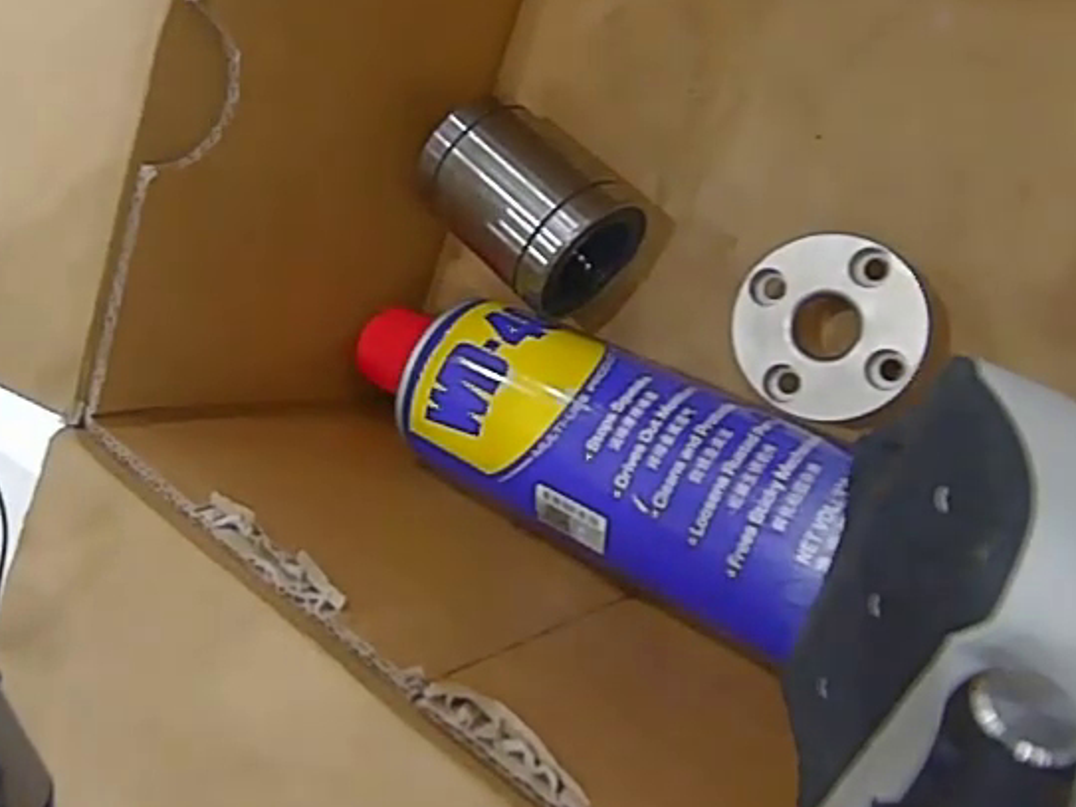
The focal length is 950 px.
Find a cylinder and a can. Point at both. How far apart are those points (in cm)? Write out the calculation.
Cylinder: pixel (536, 219), depth ≈ 31.2 cm
Can: pixel (607, 459), depth ≈ 28.0 cm
Gap in the image plane ≈ 7.7 cm
Depth gap = 31.2 - 28.0 = 3.2 cm
Total distance = sqrt(gap in the image plane^2 + depth gap^2) = sqrt(7.7^2 + 3.2^2) = 8.3 cm
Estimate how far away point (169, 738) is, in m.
0.26
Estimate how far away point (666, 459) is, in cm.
27.0
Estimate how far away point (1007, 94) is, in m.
0.27
